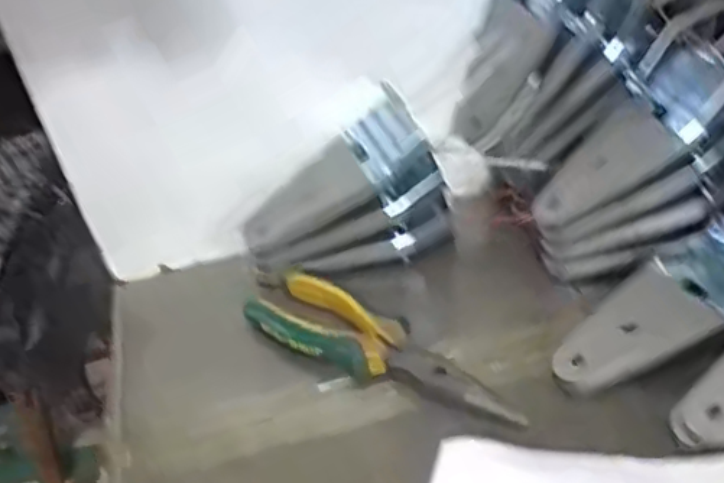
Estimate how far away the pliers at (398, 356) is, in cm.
49.0
